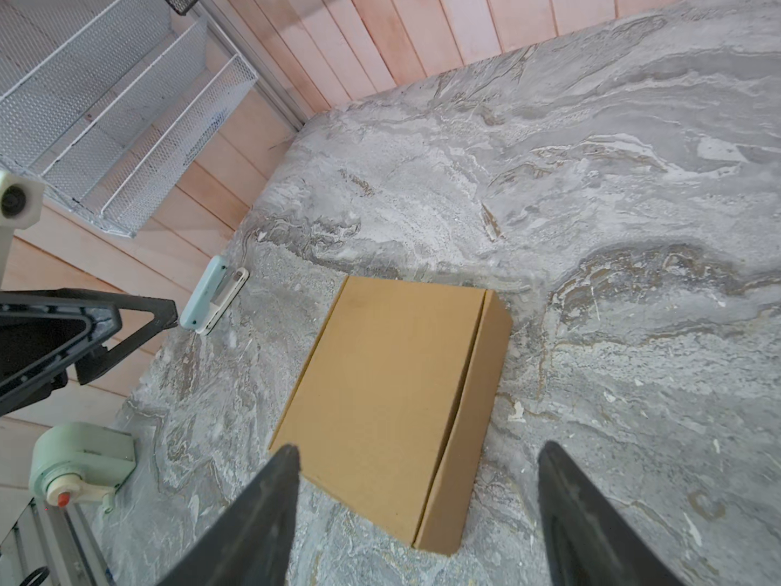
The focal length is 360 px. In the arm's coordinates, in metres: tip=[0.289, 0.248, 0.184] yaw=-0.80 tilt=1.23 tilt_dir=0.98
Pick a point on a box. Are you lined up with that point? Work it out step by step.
Box: at (394, 386)
Where the gripper would land if it went straight down: (574, 532)
Gap right in the image: about -0.089 m
Gap up in the image: about 0.076 m
Image right, in the arm's axes = (cos(yaw), sin(yaw)) = (cos(-0.80), sin(-0.80)) = (0.697, -0.717)
Image up, in the arm's axes = (-sin(yaw), cos(yaw)) = (0.717, 0.697)
Move = gap right * image right + gap up * image up = -0.089 * (0.697, -0.717) + 0.076 * (0.717, 0.697) = (-0.008, 0.117) m
Target = tip + move = (0.289, 0.248) + (-0.008, 0.117) = (0.281, 0.365) m
Distance to move = sqrt((-0.008)^2 + 0.117^2) = 0.117 m
Lined up (within 0.02 m)? 0.117 >= 0.02, so no
